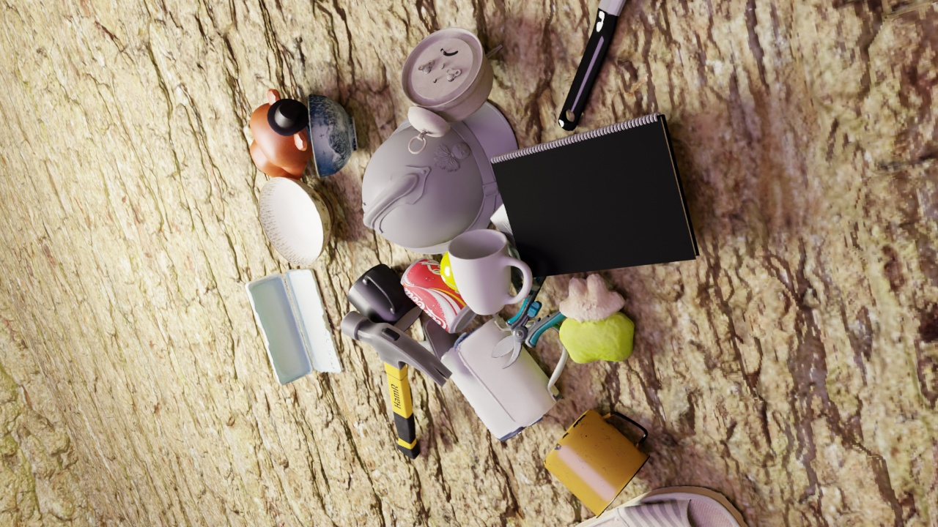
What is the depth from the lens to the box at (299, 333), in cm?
117.2
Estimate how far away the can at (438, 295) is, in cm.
93.1
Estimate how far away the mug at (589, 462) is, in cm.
84.2
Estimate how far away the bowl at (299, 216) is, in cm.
105.2
